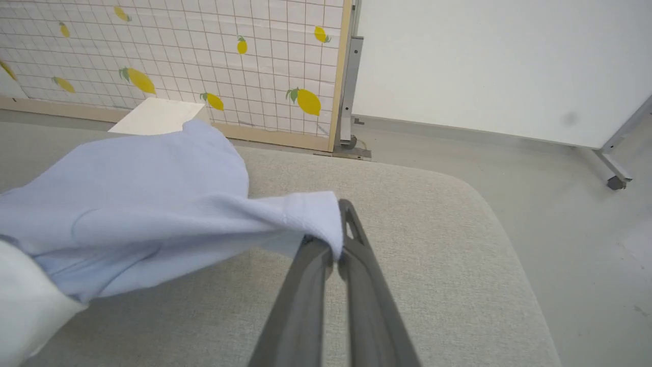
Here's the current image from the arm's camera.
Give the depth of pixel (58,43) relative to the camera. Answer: 72.5 centimeters.
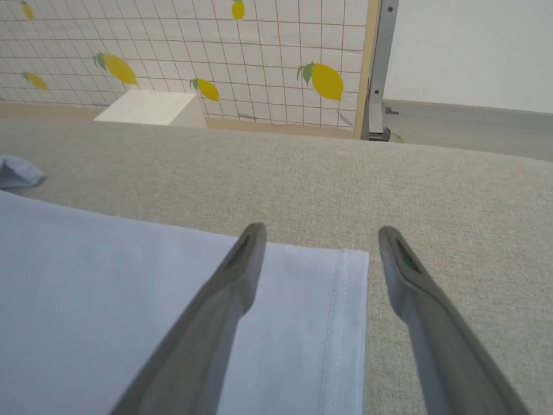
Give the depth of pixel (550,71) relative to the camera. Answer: 61.4 centimeters.
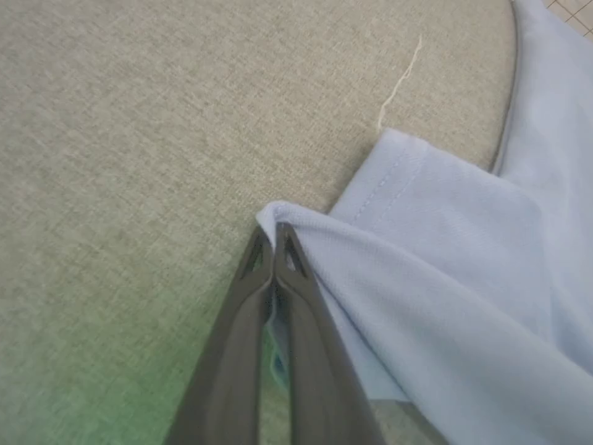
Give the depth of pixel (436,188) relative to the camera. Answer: 13.1 centimeters.
